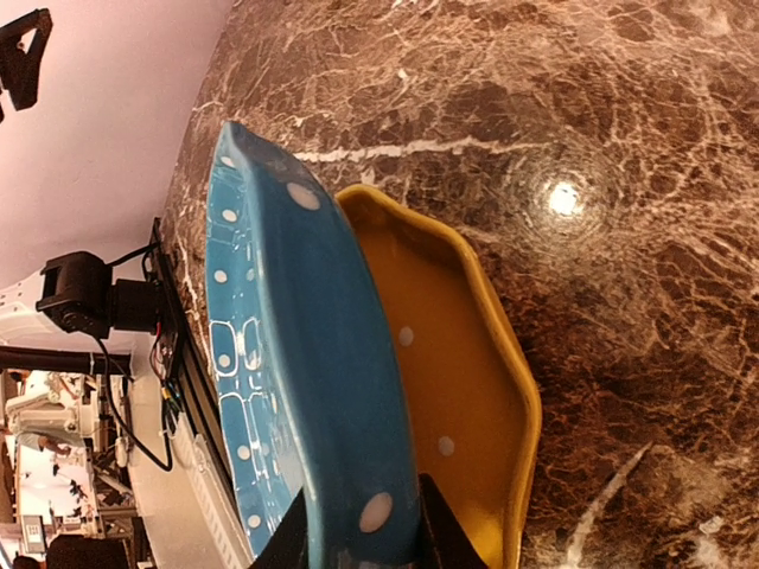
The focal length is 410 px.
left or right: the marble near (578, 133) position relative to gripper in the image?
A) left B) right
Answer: B
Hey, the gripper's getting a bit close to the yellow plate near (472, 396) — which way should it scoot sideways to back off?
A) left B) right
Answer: A
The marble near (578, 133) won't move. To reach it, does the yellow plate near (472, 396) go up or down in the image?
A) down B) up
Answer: B
